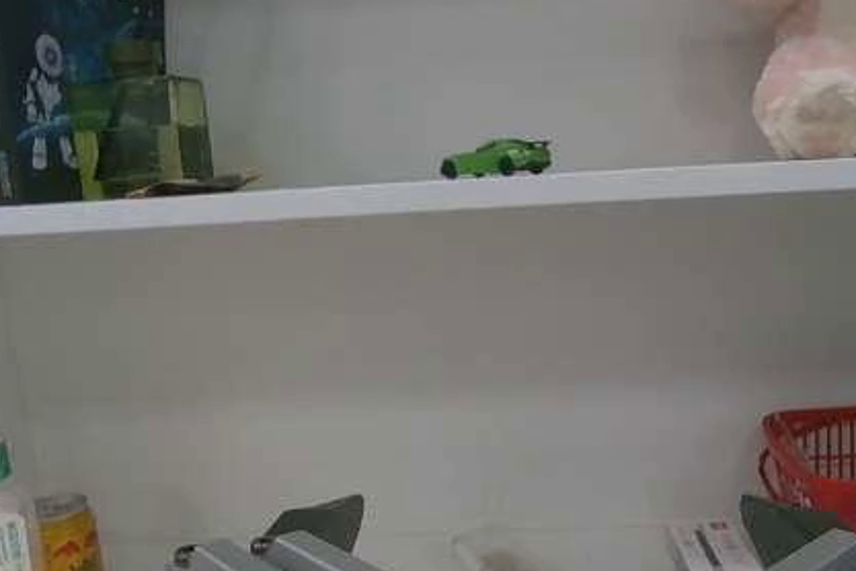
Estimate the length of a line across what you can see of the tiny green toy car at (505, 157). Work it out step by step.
True span ≈ 7.7 cm
Edge pixels: (443, 162), (552, 154)
Apparent span = sqrt((552 - 443)^2 + (162 - 154)^2) = 109 px
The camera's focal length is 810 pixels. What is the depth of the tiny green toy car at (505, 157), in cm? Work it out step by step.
Distance from the camera = focal length * true span / apparent span = 810 * 7.7 / 109 = 57.2 cm
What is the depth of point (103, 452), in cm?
80.2
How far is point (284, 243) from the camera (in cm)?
75.1
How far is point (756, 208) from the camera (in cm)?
72.0
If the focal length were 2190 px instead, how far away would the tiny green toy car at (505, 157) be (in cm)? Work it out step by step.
Distance from the camera = focal length * true span / apparent span = 2190 * 7.7 / 109 = 154.7 cm
